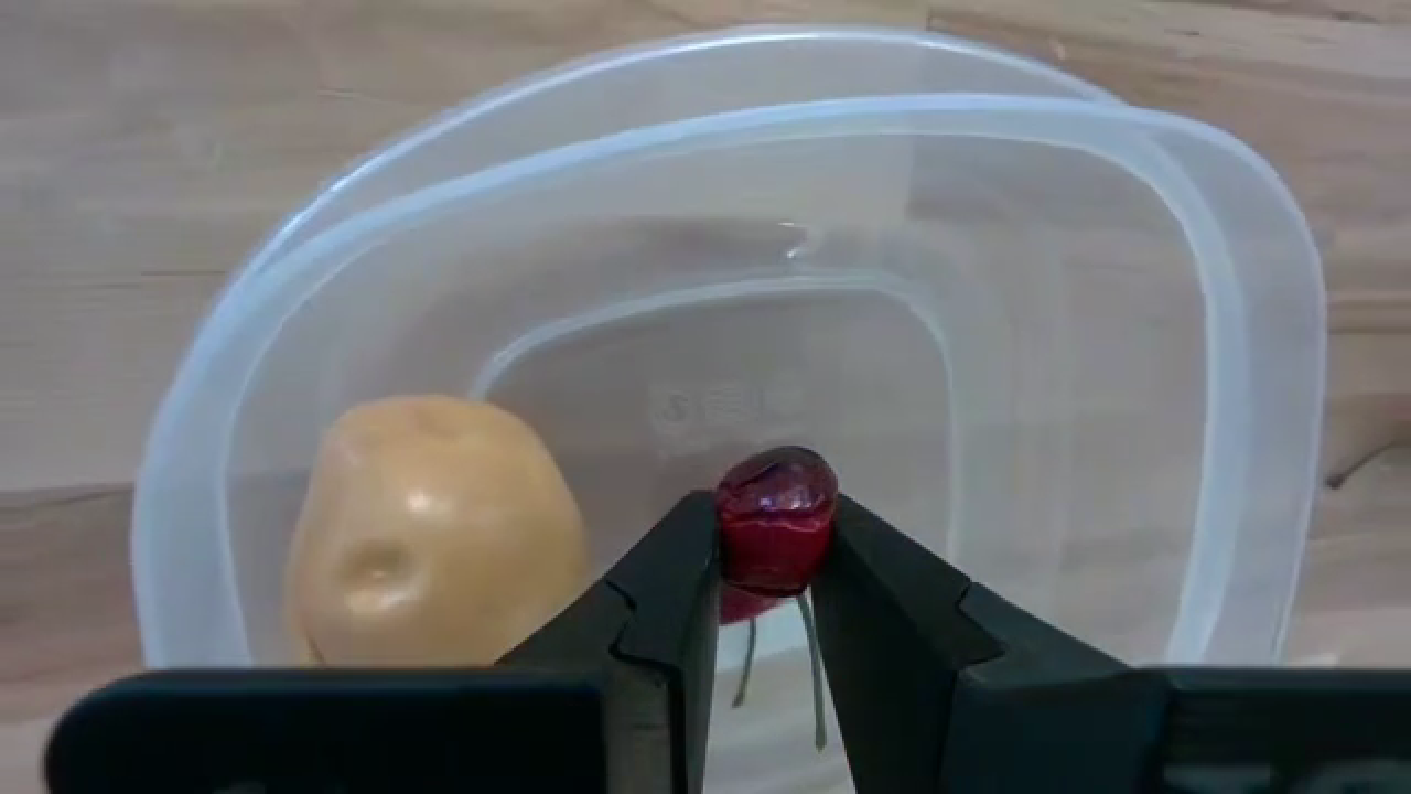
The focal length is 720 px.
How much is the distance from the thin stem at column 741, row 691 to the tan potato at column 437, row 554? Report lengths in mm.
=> 99 millimeters
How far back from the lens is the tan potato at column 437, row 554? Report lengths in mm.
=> 87 millimeters
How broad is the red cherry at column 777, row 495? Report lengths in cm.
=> 1.5 centimeters
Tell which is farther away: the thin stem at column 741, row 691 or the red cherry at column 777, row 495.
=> The thin stem
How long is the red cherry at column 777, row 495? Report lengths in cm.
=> 2.1 centimeters
